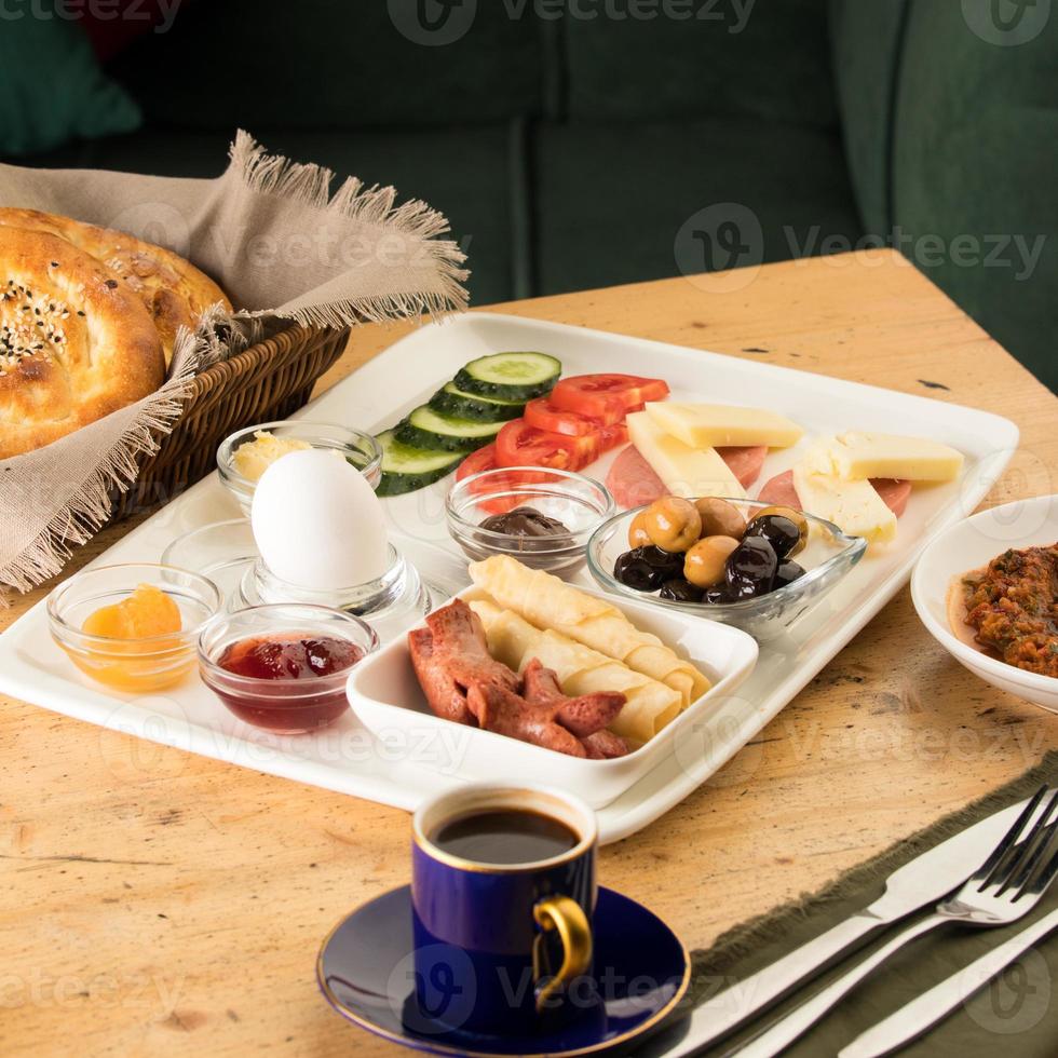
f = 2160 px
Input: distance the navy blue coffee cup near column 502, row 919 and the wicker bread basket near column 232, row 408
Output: Roughly 0.390 m in a straight line.
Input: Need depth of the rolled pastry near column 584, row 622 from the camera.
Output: Somewhere near 0.789 m.
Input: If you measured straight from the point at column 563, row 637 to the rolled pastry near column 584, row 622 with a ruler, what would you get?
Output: Roughly 0.010 m.
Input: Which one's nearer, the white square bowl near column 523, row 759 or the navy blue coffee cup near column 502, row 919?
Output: The navy blue coffee cup, by the look of it.
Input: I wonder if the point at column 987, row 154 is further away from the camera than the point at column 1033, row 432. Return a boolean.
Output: true
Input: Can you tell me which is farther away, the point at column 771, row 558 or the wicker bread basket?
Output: The wicker bread basket.
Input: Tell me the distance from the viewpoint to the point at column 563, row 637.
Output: Somewhere near 0.787 m.
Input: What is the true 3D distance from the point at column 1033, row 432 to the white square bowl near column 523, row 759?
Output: Close to 0.398 m.
